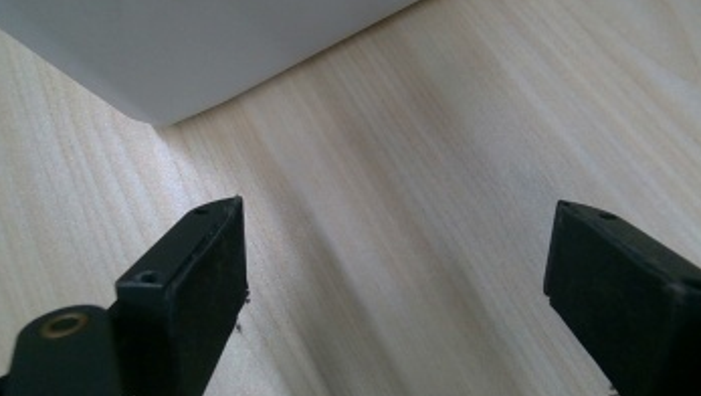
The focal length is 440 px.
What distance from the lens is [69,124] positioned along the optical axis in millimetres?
147

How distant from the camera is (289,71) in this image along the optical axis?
14.7cm

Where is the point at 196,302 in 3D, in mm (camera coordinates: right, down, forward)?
(-26, 17, 73)

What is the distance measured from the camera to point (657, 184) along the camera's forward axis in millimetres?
134

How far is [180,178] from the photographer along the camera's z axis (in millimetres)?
141

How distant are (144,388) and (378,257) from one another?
0.252ft

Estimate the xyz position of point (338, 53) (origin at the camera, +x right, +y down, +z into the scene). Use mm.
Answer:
(-4, -49, 148)

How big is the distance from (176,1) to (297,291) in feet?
0.272

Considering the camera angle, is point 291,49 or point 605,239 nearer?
point 605,239

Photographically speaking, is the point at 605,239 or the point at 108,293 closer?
the point at 605,239

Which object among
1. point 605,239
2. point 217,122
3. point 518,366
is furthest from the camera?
point 217,122

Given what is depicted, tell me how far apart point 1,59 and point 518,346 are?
7.72 inches

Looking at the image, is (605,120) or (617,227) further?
(605,120)

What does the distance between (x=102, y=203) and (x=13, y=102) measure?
5.1 centimetres

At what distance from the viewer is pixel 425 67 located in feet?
0.479

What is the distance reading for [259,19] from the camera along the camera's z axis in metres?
0.112

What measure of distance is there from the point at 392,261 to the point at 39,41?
10.1 cm

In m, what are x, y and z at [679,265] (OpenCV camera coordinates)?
(0.051, 0.010, 0.067)

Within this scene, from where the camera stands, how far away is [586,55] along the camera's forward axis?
0.474 feet

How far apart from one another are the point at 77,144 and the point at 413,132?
0.363ft

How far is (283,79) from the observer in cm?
14.7

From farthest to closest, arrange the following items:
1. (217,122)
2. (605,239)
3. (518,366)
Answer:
1. (217,122)
2. (518,366)
3. (605,239)

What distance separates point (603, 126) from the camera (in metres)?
0.139
